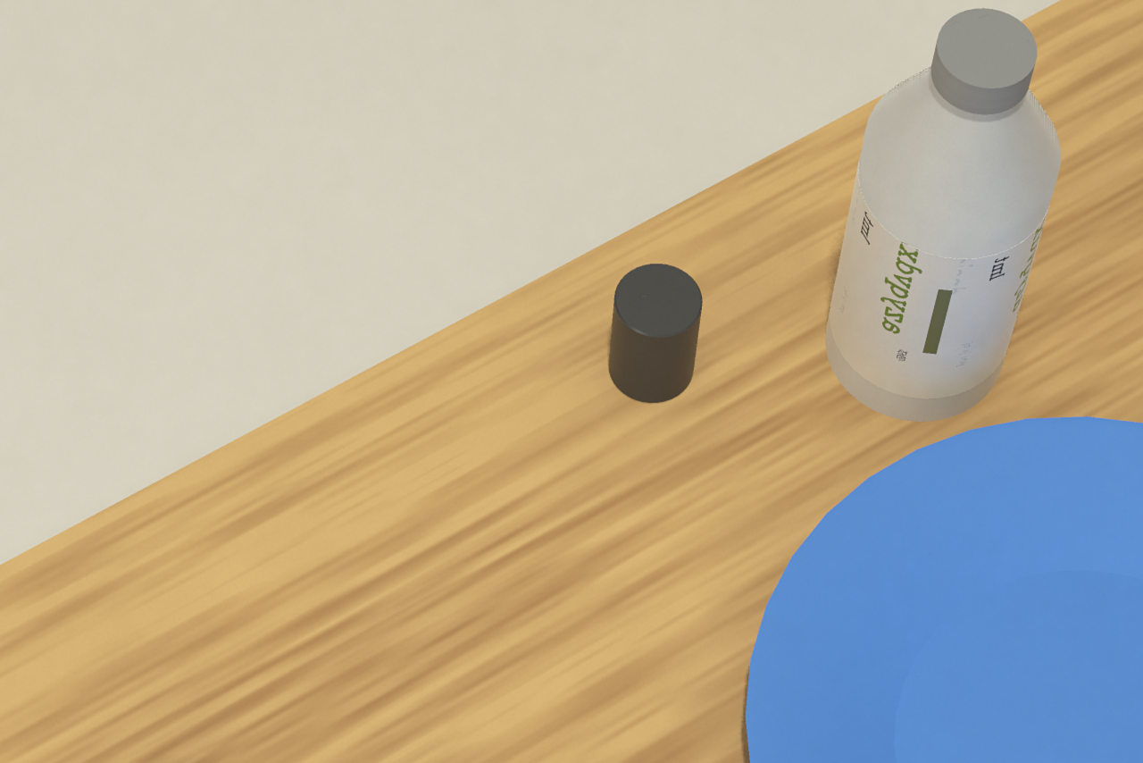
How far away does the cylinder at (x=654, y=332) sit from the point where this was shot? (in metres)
roughly 1.006 m
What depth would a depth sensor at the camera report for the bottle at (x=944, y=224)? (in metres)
roughly 0.944 m
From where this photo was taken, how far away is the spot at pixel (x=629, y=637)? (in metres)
roughly 0.995 m
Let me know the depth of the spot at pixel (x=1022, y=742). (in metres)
roughly 0.976 m
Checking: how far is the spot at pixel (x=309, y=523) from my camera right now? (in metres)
roughly 1.013 m
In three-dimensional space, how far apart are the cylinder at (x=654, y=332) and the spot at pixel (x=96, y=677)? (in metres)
roughly 0.211 m
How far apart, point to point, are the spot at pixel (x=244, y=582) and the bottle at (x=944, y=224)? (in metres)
roughly 0.254 m
